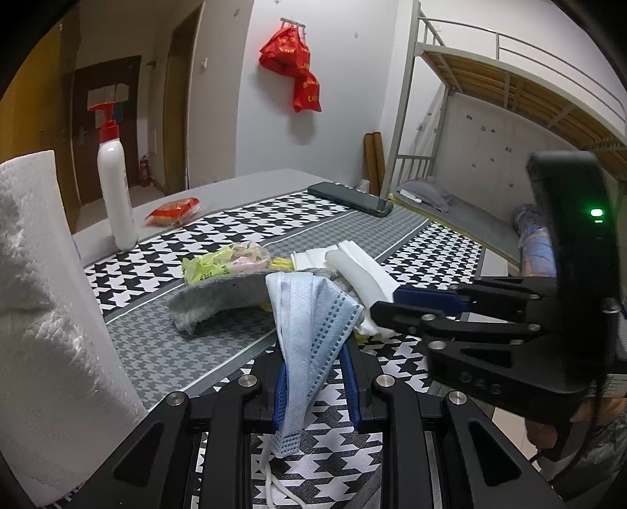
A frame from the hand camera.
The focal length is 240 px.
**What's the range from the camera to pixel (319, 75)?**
About 1.26 meters.

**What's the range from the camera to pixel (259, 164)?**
About 1.36 meters.

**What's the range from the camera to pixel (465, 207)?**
About 1.60 meters.

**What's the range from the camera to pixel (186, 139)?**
About 1.59 meters.

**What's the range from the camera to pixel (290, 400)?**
About 0.09 meters.

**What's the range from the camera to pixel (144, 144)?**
About 2.48 meters.

